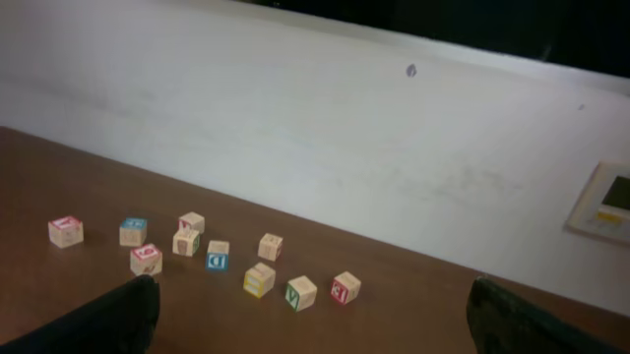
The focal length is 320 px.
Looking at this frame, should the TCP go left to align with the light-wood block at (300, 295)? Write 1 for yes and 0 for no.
1
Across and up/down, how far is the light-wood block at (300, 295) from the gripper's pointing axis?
left 0.017 m and down 0.245 m
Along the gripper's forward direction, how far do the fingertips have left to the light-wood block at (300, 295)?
0.243 m
